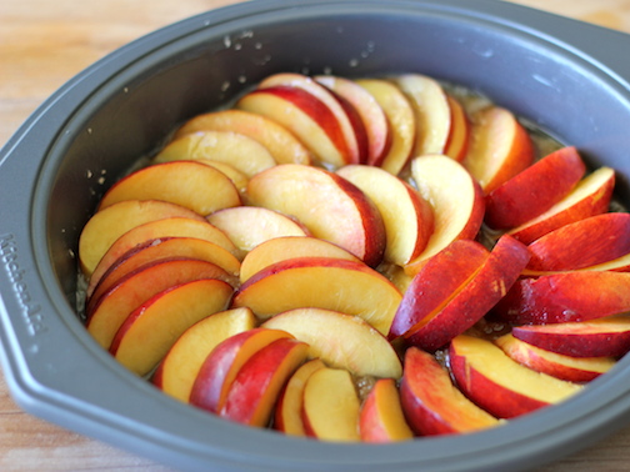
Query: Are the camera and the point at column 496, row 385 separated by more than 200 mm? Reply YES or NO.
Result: YES
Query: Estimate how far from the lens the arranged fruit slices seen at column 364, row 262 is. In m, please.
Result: 0.468 m
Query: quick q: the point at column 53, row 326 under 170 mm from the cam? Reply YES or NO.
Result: NO
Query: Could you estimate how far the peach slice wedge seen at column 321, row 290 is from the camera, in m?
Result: 0.441 m
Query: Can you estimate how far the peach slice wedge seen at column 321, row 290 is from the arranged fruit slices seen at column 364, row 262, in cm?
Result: 3.2 cm
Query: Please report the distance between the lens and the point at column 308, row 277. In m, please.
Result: 0.438 m
